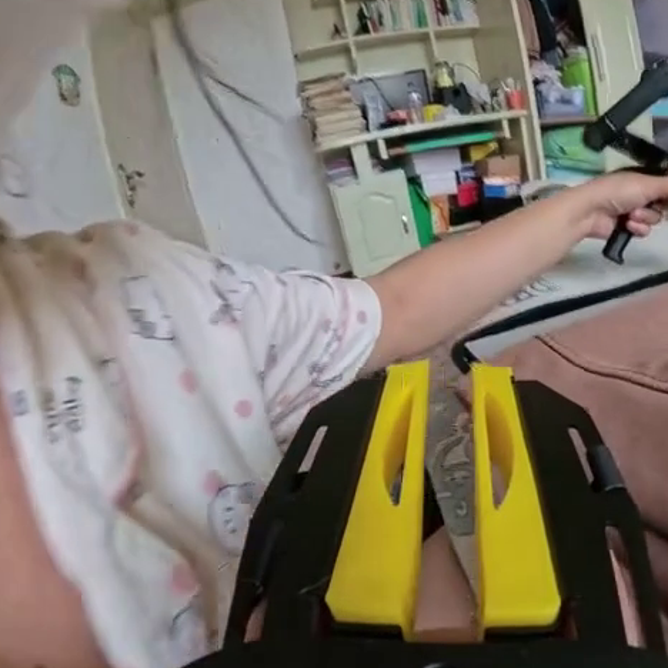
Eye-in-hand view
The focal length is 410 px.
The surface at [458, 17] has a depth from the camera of 2.49 m.
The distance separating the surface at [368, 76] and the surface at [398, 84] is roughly 0.23 m.
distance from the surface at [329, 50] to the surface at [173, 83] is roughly 1.18 m
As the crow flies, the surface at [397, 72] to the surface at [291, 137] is 0.91 m.
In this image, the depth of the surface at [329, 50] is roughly 2.72 m.
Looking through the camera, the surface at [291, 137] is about 2.96 m away.
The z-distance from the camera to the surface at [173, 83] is 2.78 m.
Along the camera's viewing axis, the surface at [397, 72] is 2.69 m out.
